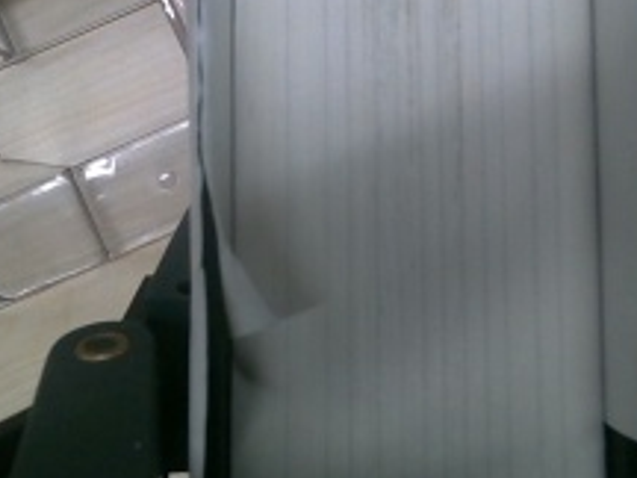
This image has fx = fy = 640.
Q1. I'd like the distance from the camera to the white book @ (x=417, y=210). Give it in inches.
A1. 3 in

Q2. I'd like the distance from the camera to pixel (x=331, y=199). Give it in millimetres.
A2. 69 mm

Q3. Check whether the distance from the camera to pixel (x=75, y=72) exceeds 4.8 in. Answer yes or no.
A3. yes

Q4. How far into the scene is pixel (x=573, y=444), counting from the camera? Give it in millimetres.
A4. 70 mm

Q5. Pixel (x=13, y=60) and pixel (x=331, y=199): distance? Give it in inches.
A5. 11 in

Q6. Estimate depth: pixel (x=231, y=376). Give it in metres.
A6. 0.07 m

